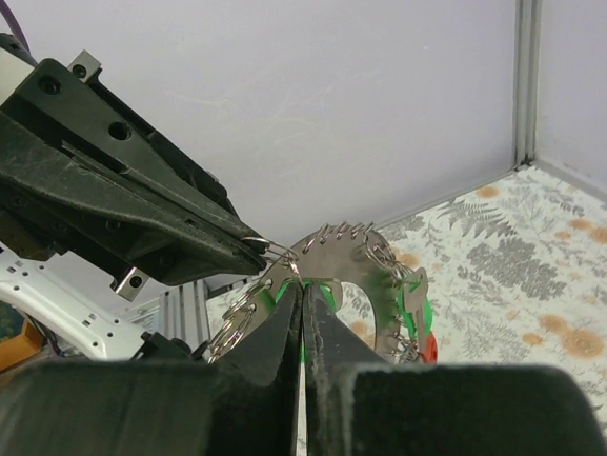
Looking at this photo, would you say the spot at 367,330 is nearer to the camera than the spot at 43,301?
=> no
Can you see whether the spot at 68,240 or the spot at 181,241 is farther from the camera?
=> the spot at 68,240
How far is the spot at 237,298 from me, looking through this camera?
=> about 752 millimeters
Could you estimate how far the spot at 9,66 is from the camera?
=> about 173 millimeters
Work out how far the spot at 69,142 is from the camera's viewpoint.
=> about 169 millimeters
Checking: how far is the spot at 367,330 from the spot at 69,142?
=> about 519 millimeters
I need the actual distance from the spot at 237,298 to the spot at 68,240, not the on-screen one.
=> about 576 millimeters
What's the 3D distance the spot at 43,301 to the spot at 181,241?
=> about 405 millimeters
